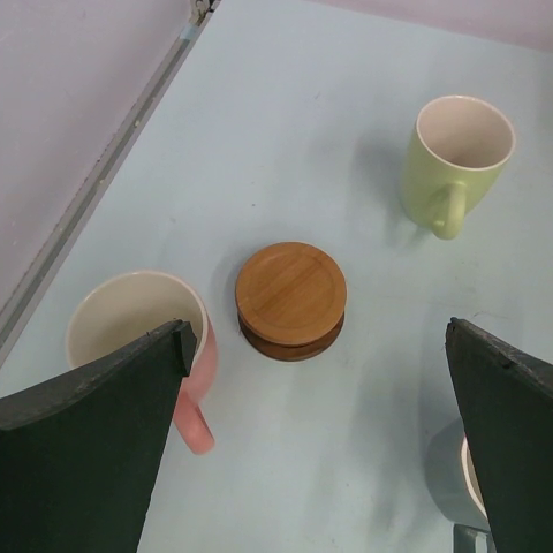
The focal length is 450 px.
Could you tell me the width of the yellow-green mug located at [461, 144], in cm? 7.4 centimetres.
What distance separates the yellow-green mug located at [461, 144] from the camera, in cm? 40.4 centimetres.
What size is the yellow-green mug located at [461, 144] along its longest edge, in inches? 4.6 inches.
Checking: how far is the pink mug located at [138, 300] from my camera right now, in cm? 29.7 centimetres.
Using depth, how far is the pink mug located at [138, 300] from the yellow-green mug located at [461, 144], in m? 0.301 metres.
